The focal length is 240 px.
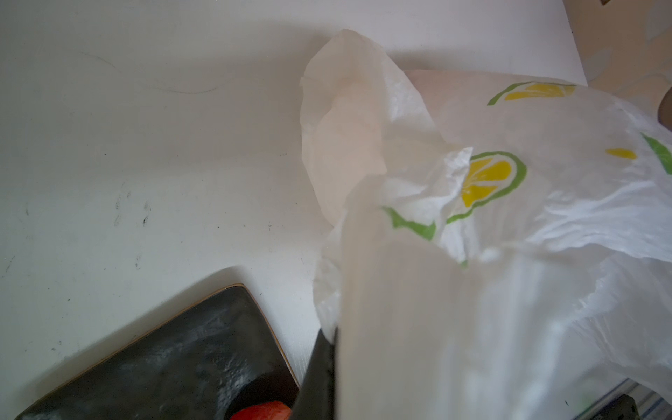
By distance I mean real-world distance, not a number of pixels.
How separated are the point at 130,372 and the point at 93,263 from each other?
10.5cm

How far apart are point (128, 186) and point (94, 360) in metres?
0.159

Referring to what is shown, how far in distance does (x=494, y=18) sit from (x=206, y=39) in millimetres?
486

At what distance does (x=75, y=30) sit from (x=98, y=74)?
0.164ft

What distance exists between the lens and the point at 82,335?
0.222m

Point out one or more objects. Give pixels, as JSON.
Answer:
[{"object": "red fruit", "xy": [261, 412]}, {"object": "plastic bag", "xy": [545, 236]}]

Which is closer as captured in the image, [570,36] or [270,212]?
[270,212]

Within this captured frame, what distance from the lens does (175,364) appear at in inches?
8.99

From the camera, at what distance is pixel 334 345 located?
0.079m

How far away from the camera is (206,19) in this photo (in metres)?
0.287

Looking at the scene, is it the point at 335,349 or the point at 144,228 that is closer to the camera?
the point at 335,349

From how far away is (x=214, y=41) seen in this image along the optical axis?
28.7cm

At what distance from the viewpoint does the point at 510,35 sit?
0.431 m

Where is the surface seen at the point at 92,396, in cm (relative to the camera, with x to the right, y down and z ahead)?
(-21.5, 15.4, 20.7)

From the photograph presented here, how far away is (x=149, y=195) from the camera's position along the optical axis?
0.819 ft

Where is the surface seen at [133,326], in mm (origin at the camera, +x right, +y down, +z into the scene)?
(-202, 109, 233)

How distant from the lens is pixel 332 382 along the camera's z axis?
69mm

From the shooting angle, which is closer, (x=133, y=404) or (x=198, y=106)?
(x=133, y=404)
